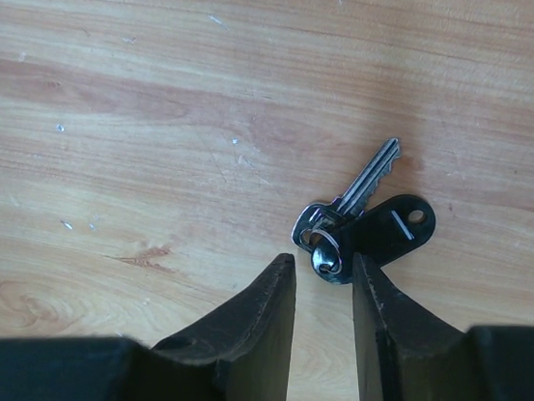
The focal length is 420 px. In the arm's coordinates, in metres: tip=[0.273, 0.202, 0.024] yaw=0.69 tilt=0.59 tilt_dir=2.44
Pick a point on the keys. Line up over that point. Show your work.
Keys: pixel (364, 200)
Spot straight below the gripper: (309, 259)
Gap right in the image ≈ 0.019 m
Gap up in the image ≈ 0.022 m
Image right, in the arm's axes = (cos(yaw), sin(yaw)) = (cos(0.69), sin(0.69)) = (0.771, 0.637)
Image up, in the arm's axes = (-sin(yaw), cos(yaw)) = (-0.637, 0.771)
Move = gap right × image right + gap up × image up = 0.019 × (0.771, 0.637) + 0.022 × (-0.637, 0.771) = (0.001, 0.029) m
Goal = tip + move = (0.273, 0.202) + (0.001, 0.029) = (0.274, 0.231) m
Distance to move = √(0.001² + 0.029²) = 0.029 m
Lined up already (within 0.02 m)? 0.029 ≥ 0.02, so no
